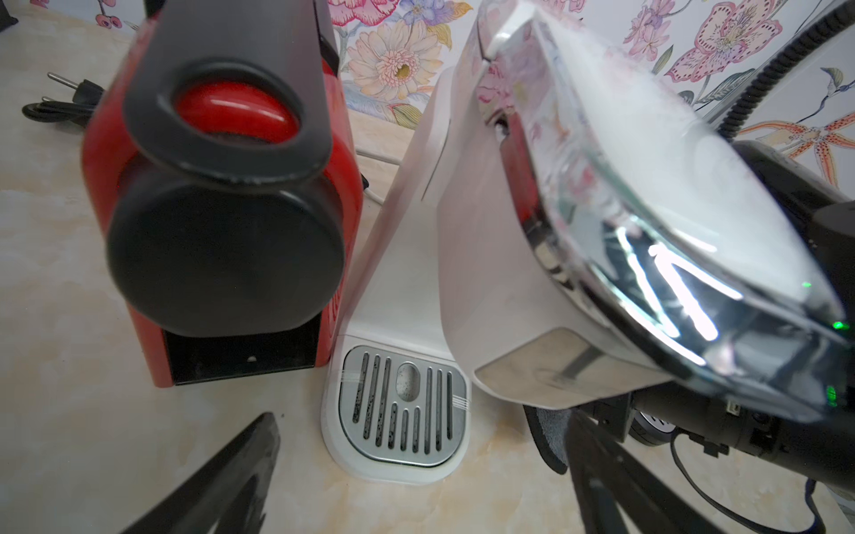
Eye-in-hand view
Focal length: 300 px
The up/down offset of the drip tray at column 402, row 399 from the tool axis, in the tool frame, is 10.1 cm down.
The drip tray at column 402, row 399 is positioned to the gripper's left.
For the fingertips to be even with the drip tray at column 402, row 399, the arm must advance 9.4 cm.
